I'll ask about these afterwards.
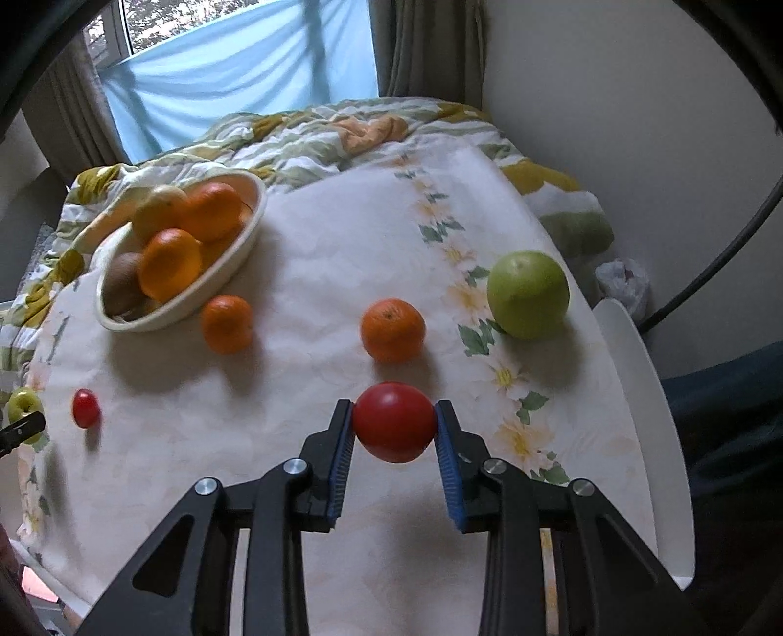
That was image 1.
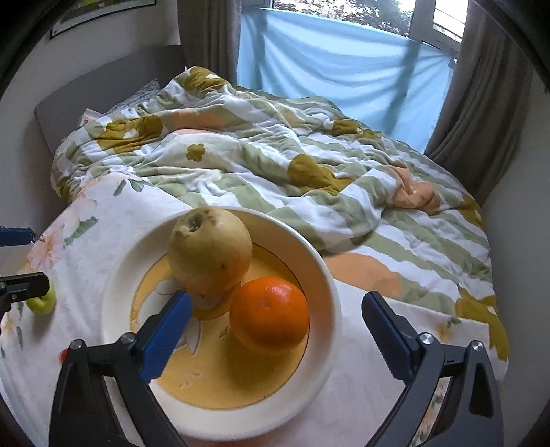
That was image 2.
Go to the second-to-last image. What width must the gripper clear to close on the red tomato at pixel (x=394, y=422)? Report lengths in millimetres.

The red tomato at pixel (x=394, y=422) has a width of 31 mm.

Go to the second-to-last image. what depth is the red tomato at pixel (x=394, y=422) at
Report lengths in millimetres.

The depth of the red tomato at pixel (x=394, y=422) is 100 mm.

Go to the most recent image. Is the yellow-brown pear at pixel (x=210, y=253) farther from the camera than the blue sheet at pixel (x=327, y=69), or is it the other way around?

Comparing the yellow-brown pear at pixel (x=210, y=253) with the blue sheet at pixel (x=327, y=69), the object at greater depth is the blue sheet.

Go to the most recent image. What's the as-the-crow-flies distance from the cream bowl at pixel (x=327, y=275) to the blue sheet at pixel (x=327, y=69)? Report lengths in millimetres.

The distance of the cream bowl at pixel (x=327, y=275) from the blue sheet at pixel (x=327, y=69) is about 1311 mm.

